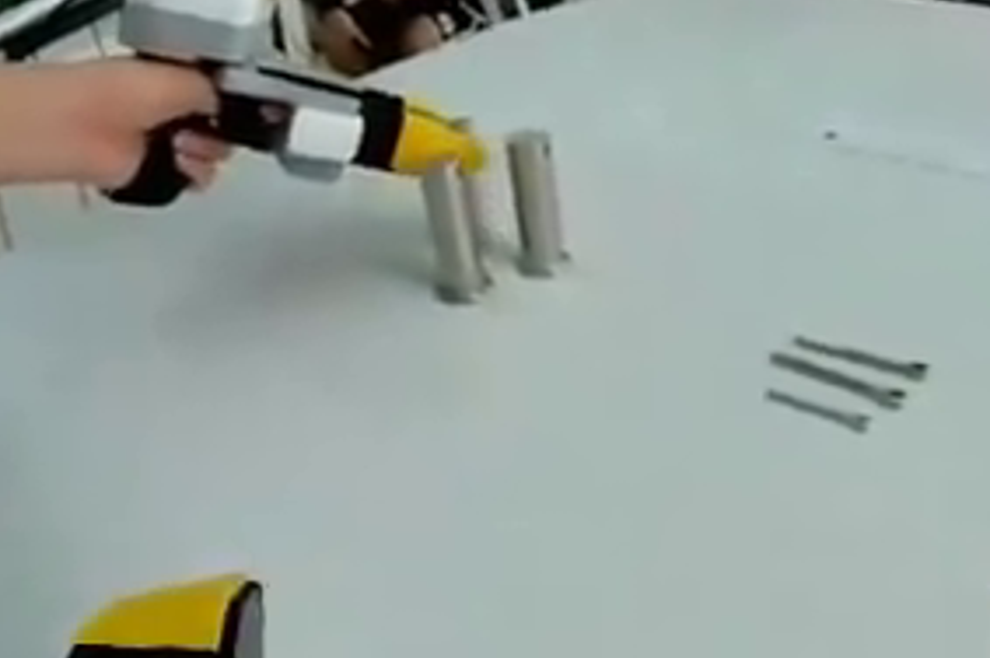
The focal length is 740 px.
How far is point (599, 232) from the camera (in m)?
0.374
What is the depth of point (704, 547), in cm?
20.1
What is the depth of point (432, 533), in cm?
21.3
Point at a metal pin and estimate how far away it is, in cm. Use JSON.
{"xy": [442, 183], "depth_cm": 30.5}
